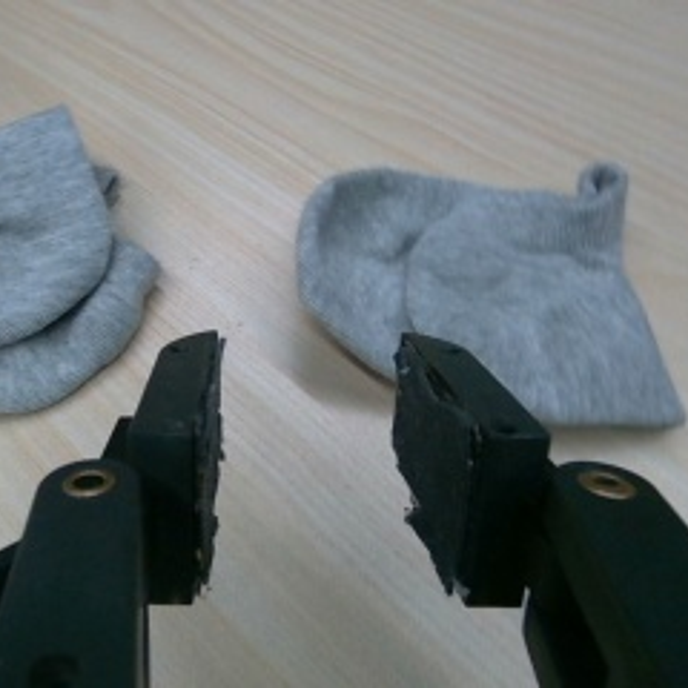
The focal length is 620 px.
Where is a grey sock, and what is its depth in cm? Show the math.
Location: (485, 265)
Opposite edges: (305, 300), (635, 296)
Apparent size = √((635 - 305)² + (300 - 296)²) = 330 px
Real size ≈ 8.9 cm
Distance = focal length × real size / apparent size = 620 × 8.9 / 330 = 16.7 cm
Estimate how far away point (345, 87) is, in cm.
23.3
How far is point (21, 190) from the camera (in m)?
0.18
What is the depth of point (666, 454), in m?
0.15
